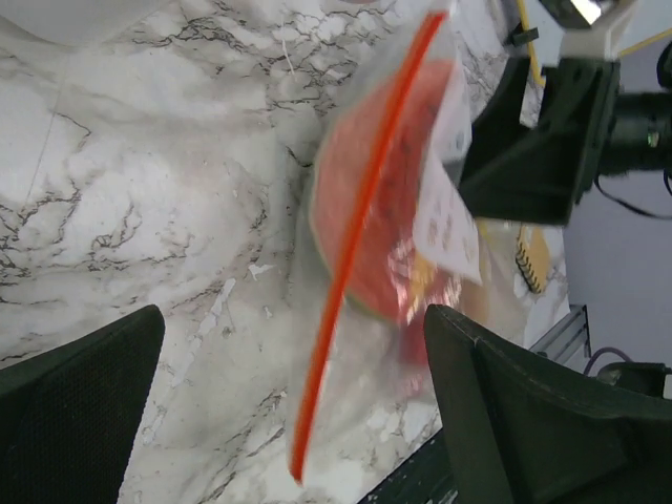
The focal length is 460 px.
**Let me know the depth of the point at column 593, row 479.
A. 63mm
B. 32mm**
A

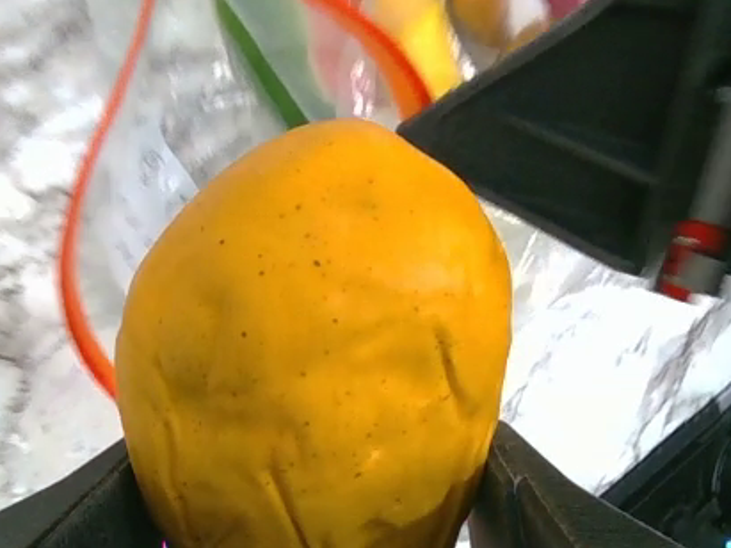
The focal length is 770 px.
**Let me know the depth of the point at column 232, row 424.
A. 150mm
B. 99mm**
B

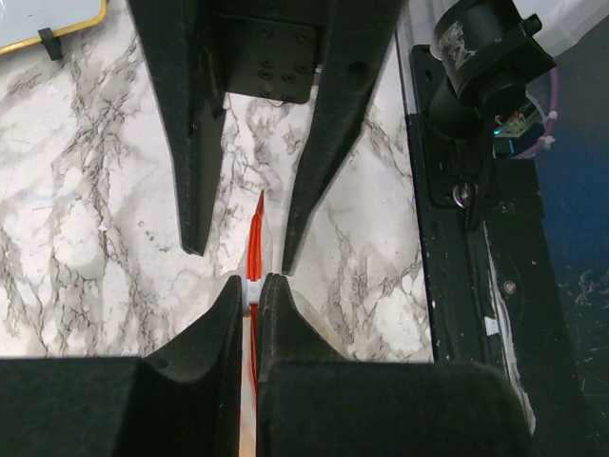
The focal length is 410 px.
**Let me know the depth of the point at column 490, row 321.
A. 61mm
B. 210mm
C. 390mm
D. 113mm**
C

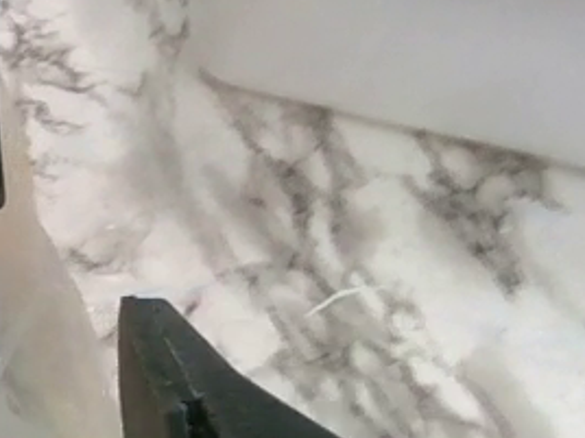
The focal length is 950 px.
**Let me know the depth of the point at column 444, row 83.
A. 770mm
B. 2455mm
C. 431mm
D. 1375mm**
C

